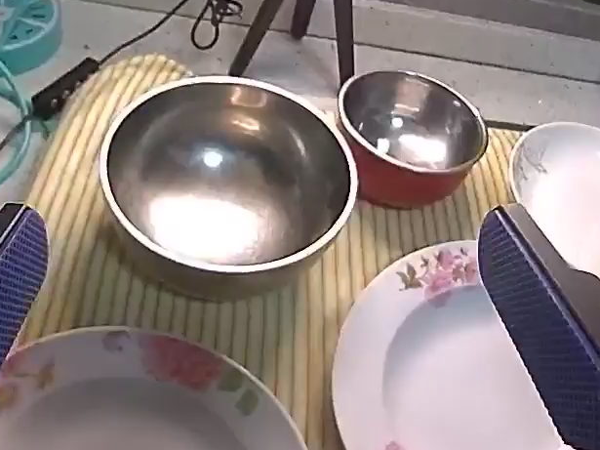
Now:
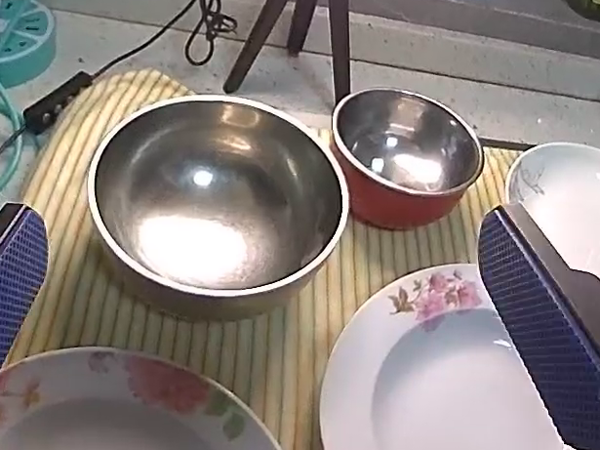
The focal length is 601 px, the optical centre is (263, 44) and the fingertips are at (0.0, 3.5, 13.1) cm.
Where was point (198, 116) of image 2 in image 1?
[207, 98]
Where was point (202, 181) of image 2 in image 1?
[212, 161]
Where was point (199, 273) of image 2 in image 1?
[211, 251]
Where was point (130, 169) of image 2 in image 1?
[140, 150]
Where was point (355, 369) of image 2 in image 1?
[365, 345]
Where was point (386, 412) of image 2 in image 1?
[397, 386]
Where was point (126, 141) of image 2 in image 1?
[136, 123]
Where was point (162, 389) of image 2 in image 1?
[176, 366]
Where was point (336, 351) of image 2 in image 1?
[346, 328]
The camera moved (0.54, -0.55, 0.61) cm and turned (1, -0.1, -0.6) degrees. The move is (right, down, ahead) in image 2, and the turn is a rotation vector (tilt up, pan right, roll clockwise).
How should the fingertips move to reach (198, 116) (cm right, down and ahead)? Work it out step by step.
In image 1: (207, 98)
Lens distortion: small
Corrected for the turn = (207, 98) rotated by (-1, 0.1, 0.6) degrees = (207, 108)
Shift in x = 207 - 198 = 9 px, too small to triangulate
Depth ≈ 37.9 cm
Right of the camera = (x - centre x) * depth / focal length = (198 - 263) * 37.9 / 601 = -4.1 cm
Down from the camera = (y - centre y) * depth / focal length = (116 - 44) * 37.9 / 601 = 4.5 cm
From the fingertips = (right, down, depth) - fingertips = (-4.1, 4.5, 37.9) - (0.0, 3.5, 13.1) = (-4.1, 1.0, 24.8) cm
Would the fingertips close on that exact spot? no
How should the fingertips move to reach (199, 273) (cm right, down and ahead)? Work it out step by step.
In image 1: (211, 251)
Lens distortion: too large to triangulate
Depth ≈ 34.2 cm
Right of the camera ≈ -3.9 cm
Down from the camera ≈ 13.8 cm
From the fingertips = (right, down, depth) - fingertips = (-3.9, 13.8, 34.2) - (0.0, 3.5, 13.1) = (-3.9, 10.3, 21.1) cm
Would the fingertips close on that exact spot? no
